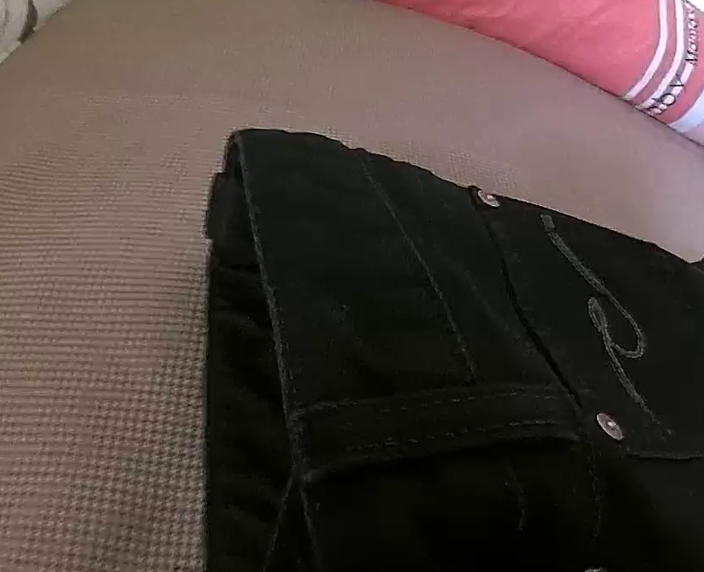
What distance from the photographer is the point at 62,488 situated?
0.132 meters

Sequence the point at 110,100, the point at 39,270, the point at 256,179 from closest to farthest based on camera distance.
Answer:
the point at 256,179, the point at 39,270, the point at 110,100

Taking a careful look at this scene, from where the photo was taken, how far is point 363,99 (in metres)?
0.328

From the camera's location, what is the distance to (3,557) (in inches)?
4.45

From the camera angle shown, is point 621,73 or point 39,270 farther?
point 621,73

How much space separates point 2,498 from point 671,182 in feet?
1.718

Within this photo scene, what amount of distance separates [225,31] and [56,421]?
31.3 centimetres

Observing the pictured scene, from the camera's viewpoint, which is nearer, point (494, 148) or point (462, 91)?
point (494, 148)

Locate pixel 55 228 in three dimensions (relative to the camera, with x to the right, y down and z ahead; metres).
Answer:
(-0.124, -0.030, 0.197)

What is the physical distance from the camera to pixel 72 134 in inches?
9.44

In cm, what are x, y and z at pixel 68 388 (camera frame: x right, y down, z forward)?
(-9.4, 2.9, 15.4)

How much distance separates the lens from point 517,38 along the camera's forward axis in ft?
1.636

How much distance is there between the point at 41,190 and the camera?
0.210 m

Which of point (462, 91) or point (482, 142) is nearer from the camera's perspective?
point (482, 142)

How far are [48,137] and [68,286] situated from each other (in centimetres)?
10.9

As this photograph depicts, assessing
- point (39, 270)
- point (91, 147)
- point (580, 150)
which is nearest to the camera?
point (39, 270)

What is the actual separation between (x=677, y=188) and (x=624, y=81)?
0.525ft

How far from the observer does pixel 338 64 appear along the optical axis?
0.356 m

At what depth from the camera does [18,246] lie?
0.186 metres

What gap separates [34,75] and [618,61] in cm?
53.1

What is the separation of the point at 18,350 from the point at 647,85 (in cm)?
60.6

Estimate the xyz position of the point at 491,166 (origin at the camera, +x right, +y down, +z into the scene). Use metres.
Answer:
(0.084, -0.077, 0.316)

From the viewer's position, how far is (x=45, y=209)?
0.665 ft
